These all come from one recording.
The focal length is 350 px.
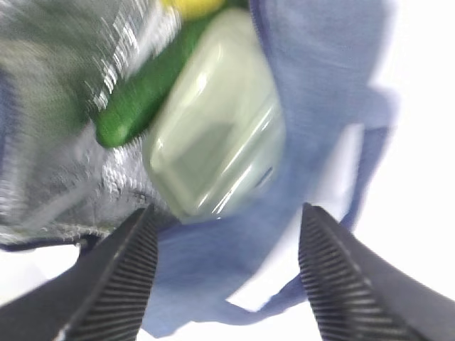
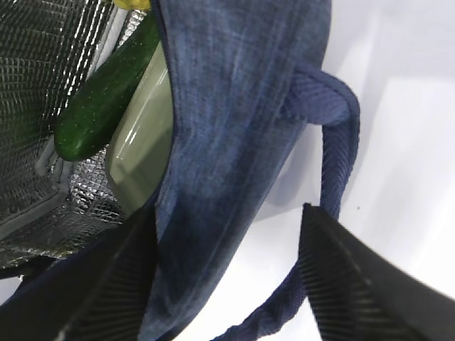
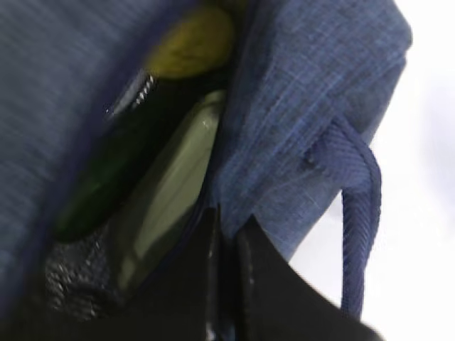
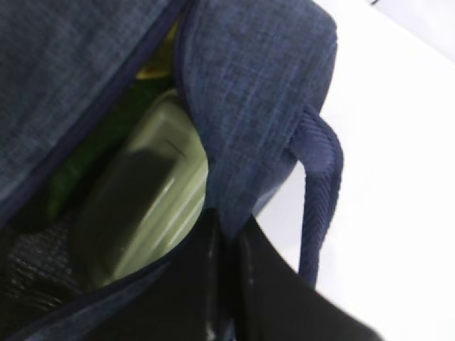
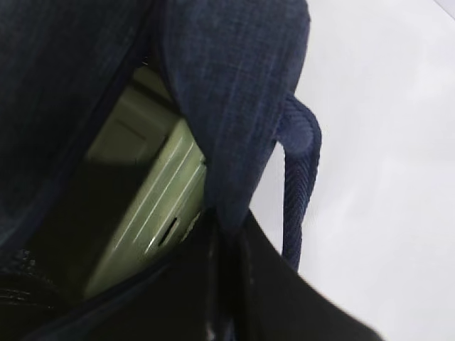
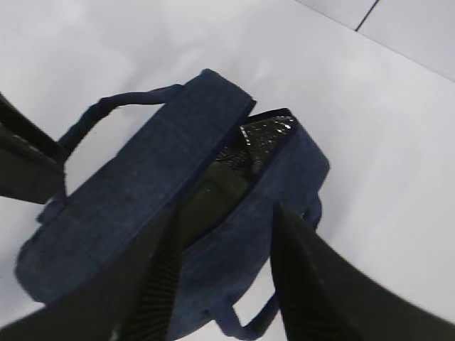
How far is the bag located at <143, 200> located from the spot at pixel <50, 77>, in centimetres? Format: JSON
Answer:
{"answer_cm": 31.8}
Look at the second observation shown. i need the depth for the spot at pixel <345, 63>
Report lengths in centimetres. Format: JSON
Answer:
{"answer_cm": 23.3}
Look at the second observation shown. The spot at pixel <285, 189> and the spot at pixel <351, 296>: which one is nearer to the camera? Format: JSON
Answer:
{"answer": "spot at pixel <351, 296>"}
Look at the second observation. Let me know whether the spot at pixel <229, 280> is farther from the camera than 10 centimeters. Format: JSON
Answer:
{"answer": true}
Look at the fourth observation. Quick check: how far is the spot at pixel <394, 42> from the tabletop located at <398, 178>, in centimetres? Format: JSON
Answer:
{"answer_cm": 16.9}
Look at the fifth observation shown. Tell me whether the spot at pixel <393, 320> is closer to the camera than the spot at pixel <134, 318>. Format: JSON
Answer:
{"answer": false}
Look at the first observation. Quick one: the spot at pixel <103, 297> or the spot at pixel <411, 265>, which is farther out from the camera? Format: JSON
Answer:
{"answer": "spot at pixel <411, 265>"}
